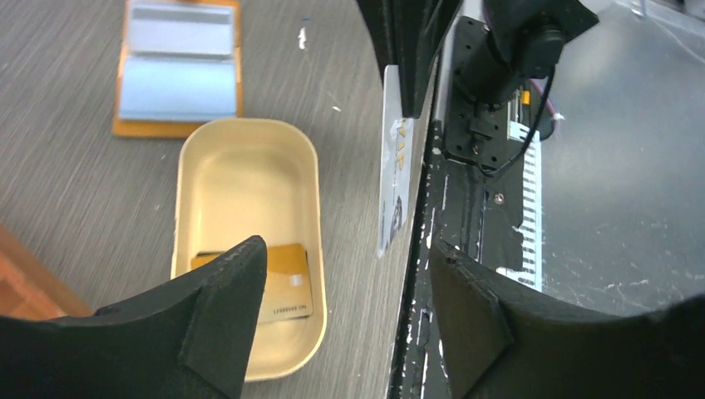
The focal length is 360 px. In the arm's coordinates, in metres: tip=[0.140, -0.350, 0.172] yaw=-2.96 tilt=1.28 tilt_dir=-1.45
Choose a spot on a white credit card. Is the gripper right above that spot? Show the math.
White credit card: pixel (397, 125)
Going straight down, the gripper lands at: (308, 296)
Error right in the picture ~ 0.021 m
Error up in the picture ~ 0.054 m
Picture right, in the arm's axes = (cos(yaw), sin(yaw)) = (cos(-2.96), sin(-2.96)) = (-0.984, -0.181)
Picture up, in the arm's axes = (-sin(yaw), cos(yaw)) = (0.181, -0.984)
Move = error right * picture right + error up * picture up = 0.021 * (-0.984, -0.181) + 0.054 * (0.181, -0.984) = (-0.011, -0.057) m
Target = tip + move = (0.140, -0.350) + (-0.011, -0.057) = (0.129, -0.407) m
Length of the move = sqrt((-0.011)**2 + (-0.057)**2) = 0.058 m
Lined up (within 0.02 m)? 0.058 >= 0.02, so no
